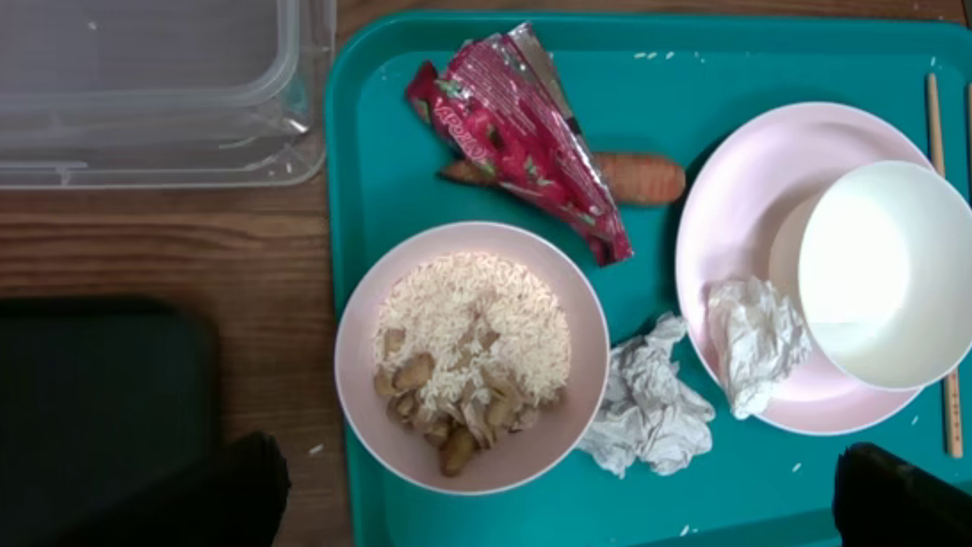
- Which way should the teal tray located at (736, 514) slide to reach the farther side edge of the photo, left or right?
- left
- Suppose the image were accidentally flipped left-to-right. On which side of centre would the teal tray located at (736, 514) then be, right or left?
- left
